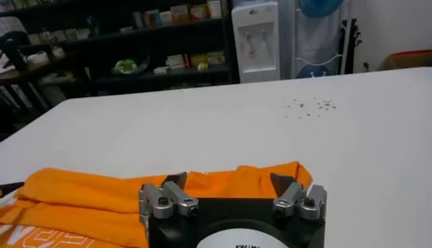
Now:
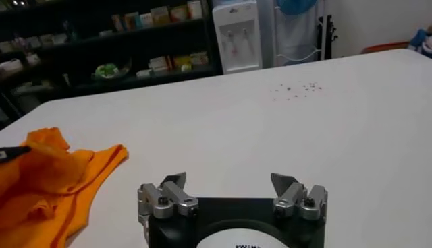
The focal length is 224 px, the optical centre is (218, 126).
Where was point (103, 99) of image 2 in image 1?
[119, 101]
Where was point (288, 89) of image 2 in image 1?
[301, 105]
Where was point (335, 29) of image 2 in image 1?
[359, 33]
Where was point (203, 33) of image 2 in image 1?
[221, 32]
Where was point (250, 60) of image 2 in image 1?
[267, 63]
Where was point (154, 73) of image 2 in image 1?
[171, 70]
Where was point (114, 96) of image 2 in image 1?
[130, 99]
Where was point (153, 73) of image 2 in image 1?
[170, 71]
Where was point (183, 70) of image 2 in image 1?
[199, 69]
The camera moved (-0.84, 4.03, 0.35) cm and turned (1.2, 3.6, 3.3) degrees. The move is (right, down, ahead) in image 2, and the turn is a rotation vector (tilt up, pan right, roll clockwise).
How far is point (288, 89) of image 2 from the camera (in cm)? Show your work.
In image 1: (301, 105)
Lens distortion: small
Without the rotation = (301, 105) rotated by (-1.2, -3.6, -3.3) degrees = (284, 106)
Disparity in y = 106 - 89 = 17 px
Pixels from centre = 106 - 126 = -20 px
Depth = (focal length × move down - pixels from centre × move ahead) / disparity = (224 × 4.03 - (-20) × 0.35) / 17 = (902.72 - (-7)) / 17 = 909.72 / 17 = 53.5 cm
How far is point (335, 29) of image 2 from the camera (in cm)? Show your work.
In image 1: (359, 33)
Lens distortion: small
Without the rotation = (359, 33) rotated by (-1.2, -3.6, -3.3) degrees = (334, 34)
Disparity in y = 34 - 29 = 5 px, too small to triangulate
Depth ≈ 167.3 cm
